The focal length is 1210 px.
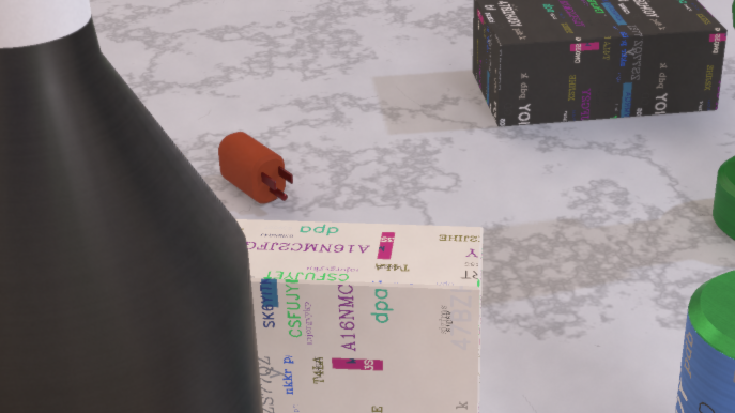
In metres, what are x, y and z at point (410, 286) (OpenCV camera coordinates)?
(0.013, 0.025, 0.374)

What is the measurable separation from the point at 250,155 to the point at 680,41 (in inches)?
12.50

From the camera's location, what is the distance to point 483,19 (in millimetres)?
892

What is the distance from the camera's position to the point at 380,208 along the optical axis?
0.78m

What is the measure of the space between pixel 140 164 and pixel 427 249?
14.4 centimetres

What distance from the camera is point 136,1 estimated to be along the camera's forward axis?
1.11 metres

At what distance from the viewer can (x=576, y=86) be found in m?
0.86

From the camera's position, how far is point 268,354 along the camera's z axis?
39.3cm

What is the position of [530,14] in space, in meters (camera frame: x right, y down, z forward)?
(0.119, -0.141, 0.886)

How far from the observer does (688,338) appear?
0.46 m

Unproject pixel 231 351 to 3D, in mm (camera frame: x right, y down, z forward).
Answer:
(-32, 34, 285)

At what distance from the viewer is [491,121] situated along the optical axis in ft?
2.88

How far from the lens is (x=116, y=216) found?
260 millimetres

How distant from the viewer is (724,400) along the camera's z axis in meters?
0.45
